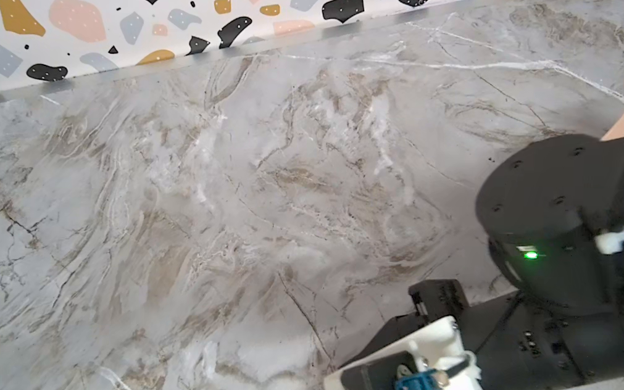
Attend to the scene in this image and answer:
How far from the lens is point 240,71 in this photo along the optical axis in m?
0.528

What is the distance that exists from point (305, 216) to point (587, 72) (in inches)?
14.64

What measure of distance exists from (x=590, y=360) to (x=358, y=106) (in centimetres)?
34.6

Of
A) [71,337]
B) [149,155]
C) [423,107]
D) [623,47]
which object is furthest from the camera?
[623,47]

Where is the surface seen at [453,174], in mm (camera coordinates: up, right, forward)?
(17, 146, 451)

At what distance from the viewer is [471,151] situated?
1.529ft

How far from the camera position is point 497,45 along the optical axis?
1.801 feet

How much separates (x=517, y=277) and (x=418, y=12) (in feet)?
1.575

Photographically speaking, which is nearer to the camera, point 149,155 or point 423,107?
point 149,155

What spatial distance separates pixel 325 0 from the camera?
1.872 ft

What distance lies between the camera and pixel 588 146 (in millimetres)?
188

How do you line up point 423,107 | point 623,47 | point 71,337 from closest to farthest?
point 71,337
point 423,107
point 623,47

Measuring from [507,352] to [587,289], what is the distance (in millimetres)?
63

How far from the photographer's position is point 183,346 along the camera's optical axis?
1.164ft

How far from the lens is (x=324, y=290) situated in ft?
1.259

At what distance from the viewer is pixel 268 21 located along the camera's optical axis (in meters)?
0.570

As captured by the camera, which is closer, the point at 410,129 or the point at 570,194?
the point at 570,194

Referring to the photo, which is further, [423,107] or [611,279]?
[423,107]

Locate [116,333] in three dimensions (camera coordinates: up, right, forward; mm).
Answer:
(-120, -181, 360)

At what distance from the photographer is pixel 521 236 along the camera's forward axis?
0.591ft

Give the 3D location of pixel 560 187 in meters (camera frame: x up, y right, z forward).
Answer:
(0.002, 0.103, 0.183)

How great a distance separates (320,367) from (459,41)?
41.4 centimetres

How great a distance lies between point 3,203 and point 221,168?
242mm
